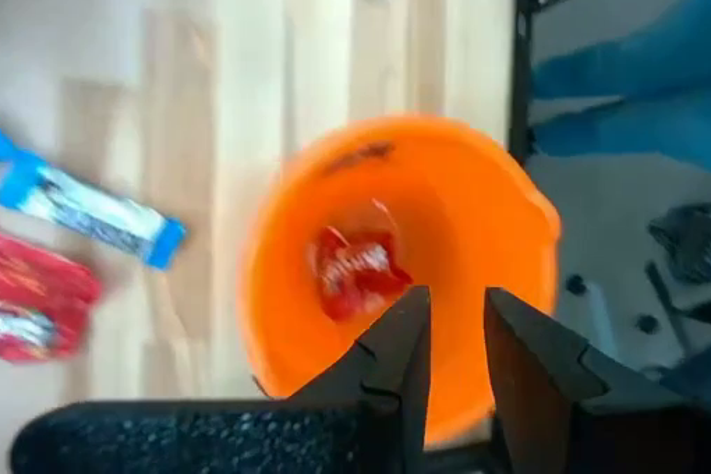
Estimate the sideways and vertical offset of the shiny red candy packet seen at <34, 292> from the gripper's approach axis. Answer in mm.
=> Left by 237 mm, down by 70 mm.
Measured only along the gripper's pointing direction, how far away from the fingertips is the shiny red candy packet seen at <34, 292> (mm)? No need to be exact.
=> 137 mm.
